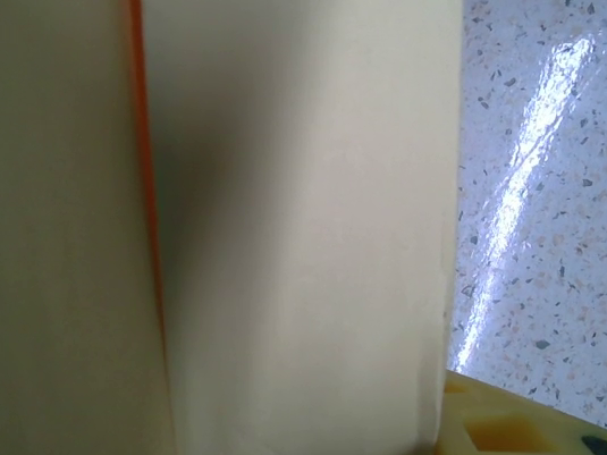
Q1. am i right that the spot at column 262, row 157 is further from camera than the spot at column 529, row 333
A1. No.

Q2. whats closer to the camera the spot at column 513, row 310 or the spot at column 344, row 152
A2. The nearer one is the spot at column 344, row 152.

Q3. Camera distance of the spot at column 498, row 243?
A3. That's 0.159 meters.

